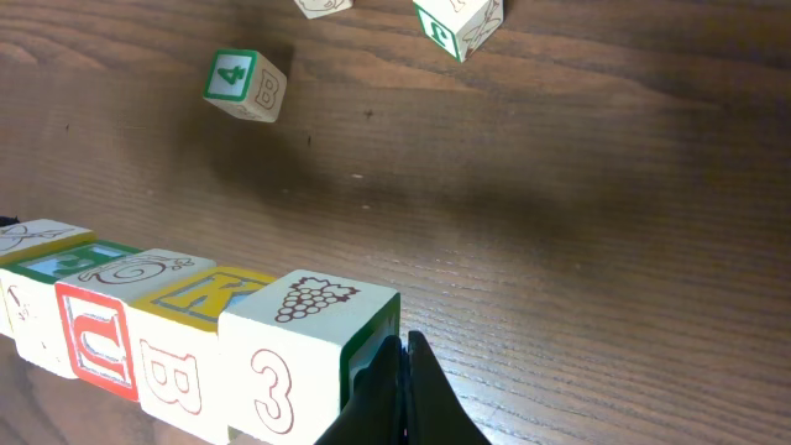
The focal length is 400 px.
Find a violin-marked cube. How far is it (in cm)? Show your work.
Location: (245, 84)
Edges: (211, 72), (283, 96)
Size in the image = √((283 − 211)² + (96 − 72)²) = 76 px
True size ≈ 3.9 cm
Distance = focal length × true size / size in the image = 400 × 3.9 / 76 = 20.5 cm
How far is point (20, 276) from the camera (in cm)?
11.4
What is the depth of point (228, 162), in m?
0.240
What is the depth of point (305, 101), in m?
0.230
